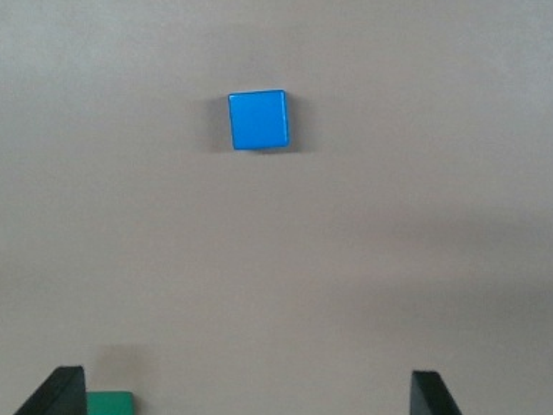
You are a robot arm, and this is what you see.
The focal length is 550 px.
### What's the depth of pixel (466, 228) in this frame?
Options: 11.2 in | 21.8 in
21.8 in

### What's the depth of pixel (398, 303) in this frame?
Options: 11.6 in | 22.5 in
22.5 in

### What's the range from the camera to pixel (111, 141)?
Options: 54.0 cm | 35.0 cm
54.0 cm

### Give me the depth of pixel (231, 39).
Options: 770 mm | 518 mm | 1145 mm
518 mm

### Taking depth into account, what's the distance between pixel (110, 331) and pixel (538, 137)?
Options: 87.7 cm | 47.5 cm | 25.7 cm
47.5 cm

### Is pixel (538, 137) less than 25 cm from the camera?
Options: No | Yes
No

